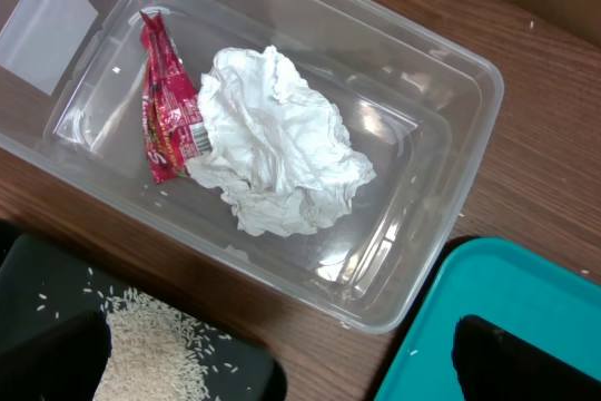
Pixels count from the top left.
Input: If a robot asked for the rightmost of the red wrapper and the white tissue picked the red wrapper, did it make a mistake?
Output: yes
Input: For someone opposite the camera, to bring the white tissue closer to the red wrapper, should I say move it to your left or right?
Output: right
